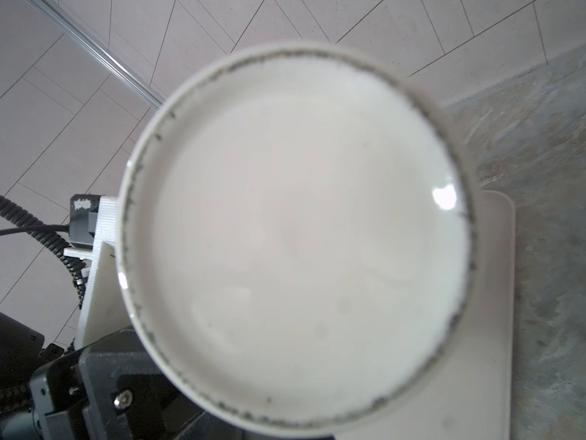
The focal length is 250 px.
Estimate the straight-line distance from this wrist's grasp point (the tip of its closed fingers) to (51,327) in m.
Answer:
0.772

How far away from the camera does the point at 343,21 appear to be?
440 millimetres

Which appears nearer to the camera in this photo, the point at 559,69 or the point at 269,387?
the point at 269,387

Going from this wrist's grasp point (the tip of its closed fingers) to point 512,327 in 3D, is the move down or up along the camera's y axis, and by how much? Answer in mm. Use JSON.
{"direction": "down", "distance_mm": 40}

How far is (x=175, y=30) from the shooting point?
57.1 centimetres

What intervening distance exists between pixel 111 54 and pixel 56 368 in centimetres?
88.8

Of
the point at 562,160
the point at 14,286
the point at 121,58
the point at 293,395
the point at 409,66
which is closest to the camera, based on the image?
the point at 293,395

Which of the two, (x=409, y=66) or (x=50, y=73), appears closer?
(x=409, y=66)

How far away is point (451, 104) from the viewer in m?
0.473

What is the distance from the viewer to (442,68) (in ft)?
1.435

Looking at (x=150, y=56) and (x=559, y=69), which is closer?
(x=559, y=69)

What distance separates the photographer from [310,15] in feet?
1.478

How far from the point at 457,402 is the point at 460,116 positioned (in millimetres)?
399

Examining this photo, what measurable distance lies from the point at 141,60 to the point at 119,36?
2.53 inches

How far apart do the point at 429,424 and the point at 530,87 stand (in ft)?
1.406

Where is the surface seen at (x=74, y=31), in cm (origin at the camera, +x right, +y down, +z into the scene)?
(-60.7, -48.6, 65.9)

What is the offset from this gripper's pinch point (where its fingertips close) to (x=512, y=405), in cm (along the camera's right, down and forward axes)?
(19.5, 9.3, 12.9)

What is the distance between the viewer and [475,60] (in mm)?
417

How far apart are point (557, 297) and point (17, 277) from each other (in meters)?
0.943

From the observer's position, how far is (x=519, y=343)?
0.241 m

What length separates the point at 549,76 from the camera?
1.213ft

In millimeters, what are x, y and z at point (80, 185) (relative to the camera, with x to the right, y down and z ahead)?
(-585, -88, 633)

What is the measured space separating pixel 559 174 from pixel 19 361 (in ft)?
1.670

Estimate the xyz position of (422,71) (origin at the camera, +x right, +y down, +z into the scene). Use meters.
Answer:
(0.216, -0.232, 0.450)

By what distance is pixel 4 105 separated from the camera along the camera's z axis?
0.567 meters

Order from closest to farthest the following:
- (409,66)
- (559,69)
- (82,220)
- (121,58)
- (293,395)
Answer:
(293,395), (82,220), (559,69), (409,66), (121,58)

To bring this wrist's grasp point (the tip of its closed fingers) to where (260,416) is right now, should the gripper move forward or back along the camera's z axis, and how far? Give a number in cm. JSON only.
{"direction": "back", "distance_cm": 2.7}
